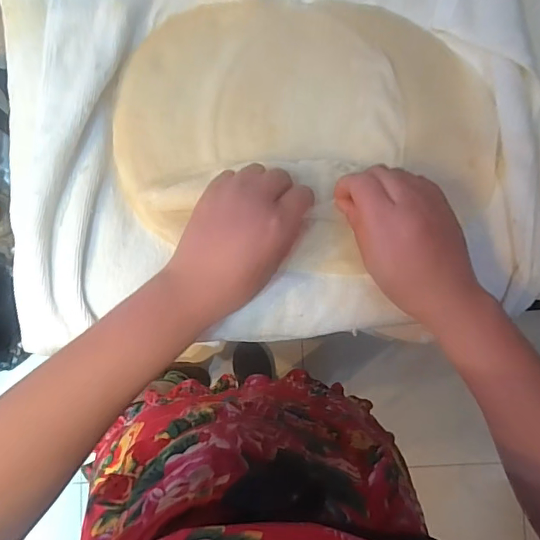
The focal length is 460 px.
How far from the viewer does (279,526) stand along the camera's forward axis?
252 mm

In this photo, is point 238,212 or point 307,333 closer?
point 238,212

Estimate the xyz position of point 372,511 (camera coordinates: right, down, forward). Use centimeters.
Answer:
(8.4, 19.9, 37.4)

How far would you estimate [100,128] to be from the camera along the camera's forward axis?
1.280 feet

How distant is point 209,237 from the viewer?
317mm

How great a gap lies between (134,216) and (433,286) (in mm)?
248

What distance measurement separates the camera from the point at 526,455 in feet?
1.06

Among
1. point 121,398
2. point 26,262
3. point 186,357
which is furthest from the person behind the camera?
point 186,357

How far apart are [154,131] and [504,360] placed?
330mm

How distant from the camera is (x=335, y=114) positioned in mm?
410

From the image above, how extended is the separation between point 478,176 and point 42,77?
379 mm

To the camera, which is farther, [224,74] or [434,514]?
[434,514]

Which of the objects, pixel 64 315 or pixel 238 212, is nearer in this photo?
pixel 238 212

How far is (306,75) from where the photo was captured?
41.1cm

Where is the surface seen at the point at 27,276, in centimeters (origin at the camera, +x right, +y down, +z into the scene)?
(-19.3, 0.5, 36.6)

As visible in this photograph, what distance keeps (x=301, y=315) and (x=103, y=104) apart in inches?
9.71

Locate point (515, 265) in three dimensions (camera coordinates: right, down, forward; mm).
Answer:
(210, -3, 393)

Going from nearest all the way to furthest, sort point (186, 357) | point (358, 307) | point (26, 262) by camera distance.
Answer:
point (26, 262) < point (358, 307) < point (186, 357)

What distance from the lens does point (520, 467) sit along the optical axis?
33.3 cm

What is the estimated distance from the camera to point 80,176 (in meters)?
0.38

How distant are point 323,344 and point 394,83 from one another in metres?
0.95

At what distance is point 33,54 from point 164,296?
23.9 cm

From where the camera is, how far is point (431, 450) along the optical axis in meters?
1.25
